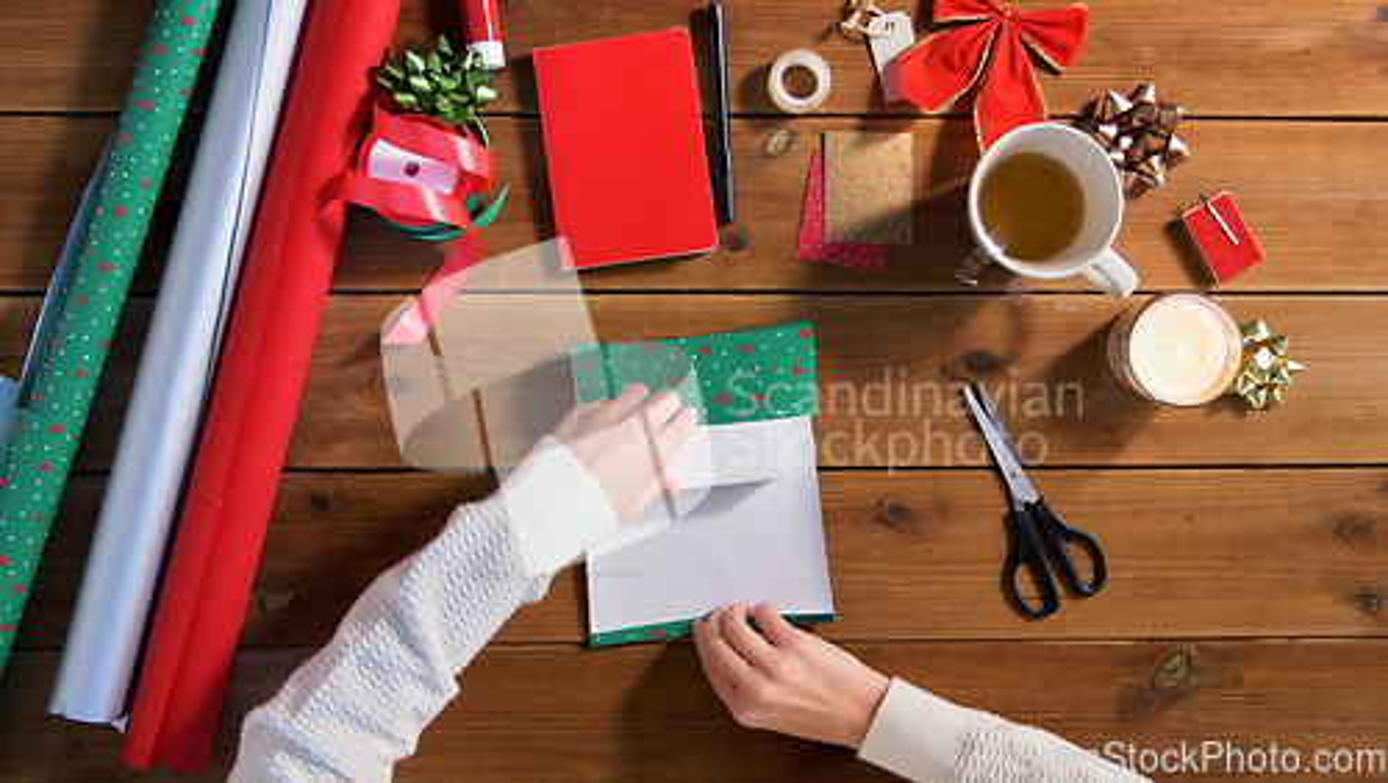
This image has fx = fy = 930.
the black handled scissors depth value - 62 centimetres
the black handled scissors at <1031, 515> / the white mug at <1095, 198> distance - 21 centimetres
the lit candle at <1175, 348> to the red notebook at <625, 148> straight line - 38 centimetres
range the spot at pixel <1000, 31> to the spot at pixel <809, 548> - 37 centimetres
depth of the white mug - 57 centimetres
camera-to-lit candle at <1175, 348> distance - 61 centimetres
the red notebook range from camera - 62 centimetres
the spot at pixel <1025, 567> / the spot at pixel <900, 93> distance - 33 centimetres
